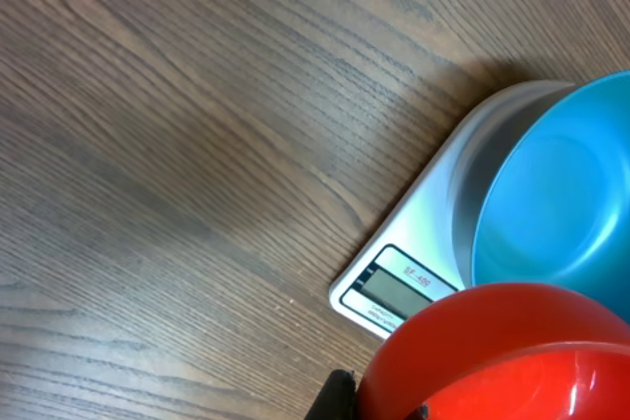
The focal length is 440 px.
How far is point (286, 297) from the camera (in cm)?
30.3
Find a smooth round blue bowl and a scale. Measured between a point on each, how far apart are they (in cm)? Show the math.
Smooth round blue bowl: at (610, 216), depth ≈ 30.0 cm
Scale: at (408, 269), depth ≈ 29.6 cm
Difference across the image ≈ 14.5 cm
Depth difference = 30.0 − 29.6 = 0.4 cm
Total distance = √(difference across the image² + depth difference²) = √(14.5² + 0.4²) = 14.5 cm
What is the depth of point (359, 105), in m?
0.273
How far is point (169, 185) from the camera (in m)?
0.260
